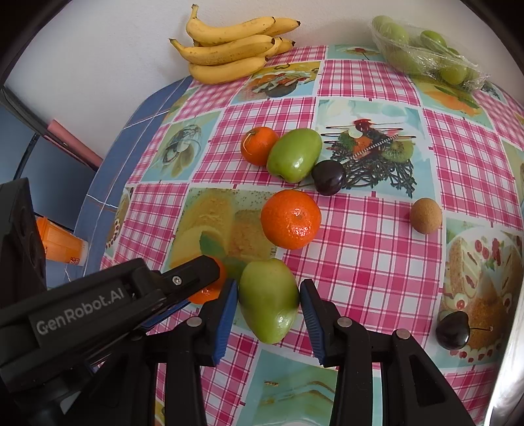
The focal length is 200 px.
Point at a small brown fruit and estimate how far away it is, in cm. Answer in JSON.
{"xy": [426, 215], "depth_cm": 10.2}
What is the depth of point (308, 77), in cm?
21.2
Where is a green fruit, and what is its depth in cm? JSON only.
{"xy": [269, 300], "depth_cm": 10.7}
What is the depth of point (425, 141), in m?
0.133
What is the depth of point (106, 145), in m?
0.804
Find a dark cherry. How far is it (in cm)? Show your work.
Location: (328, 177)
Endpoints: (323, 160), (335, 194)
Apparent size = sqrt((335 - 323)^2 + (194 - 160)^2) = 36 px
Real size: about 2.7 cm
Distance from the camera = focal length * real size / apparent size = 200 * 2.7 / 36 = 15.0 cm
